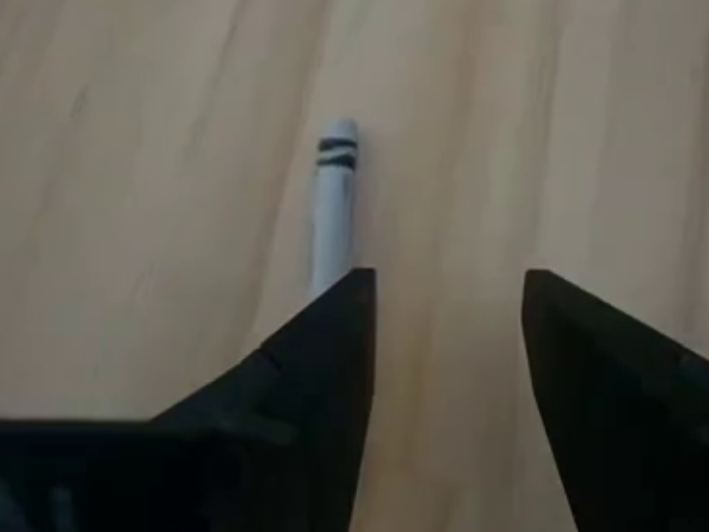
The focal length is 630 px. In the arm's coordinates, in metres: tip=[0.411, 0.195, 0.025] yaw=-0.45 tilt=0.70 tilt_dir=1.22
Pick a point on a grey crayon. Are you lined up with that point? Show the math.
Grey crayon: pixel (334, 207)
Spot straight below the gripper: (457, 322)
Offset right in the picture ≈ -0.026 m
Offset up in the picture ≈ 0.025 m
Picture right, in the arm's axes = (cos(yaw), sin(yaw)) = (cos(-0.45), sin(-0.45)) = (0.900, -0.435)
Picture up, in the arm's axes = (-sin(yaw), cos(yaw)) = (0.435, 0.900)
Move = offset right × picture right + offset up × picture up = -0.026 × (0.900, -0.435) + 0.025 × (0.435, 0.900) = (-0.013, 0.034) m
Target = tip + move = (0.411, 0.195) + (-0.013, 0.034) = (0.398, 0.229) m
Length of the move = √((-0.013)² + 0.034²) = 0.036 m
Lined up (within 0.02 m)? 0.036 ≥ 0.02, so no
